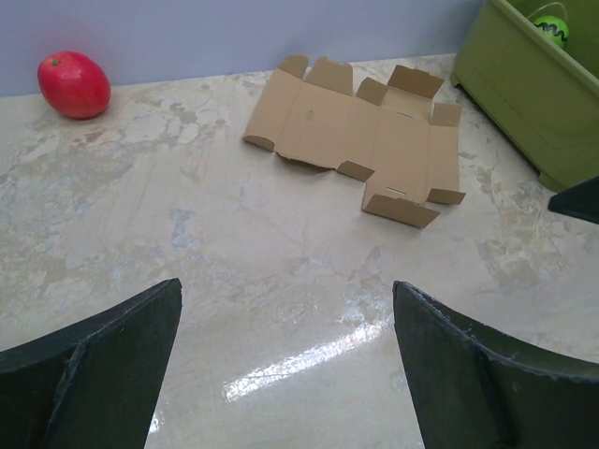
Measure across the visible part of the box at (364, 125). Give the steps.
Real span ≈ 33.7 cm
Endpoints: (270, 79), (458, 172)
Apparent span = √((458 - 270)² + (172 - 79)²) = 210 px
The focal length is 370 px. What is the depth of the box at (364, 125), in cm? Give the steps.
Distance = focal length × real span / apparent span = 370 × 33.7 / 210 = 59.4 cm
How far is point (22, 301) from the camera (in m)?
0.354
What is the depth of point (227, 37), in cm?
54.3
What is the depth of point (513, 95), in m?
0.590
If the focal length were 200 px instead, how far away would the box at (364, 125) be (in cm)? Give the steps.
Distance = focal length × real span / apparent span = 200 × 33.7 / 210 = 32.1 cm
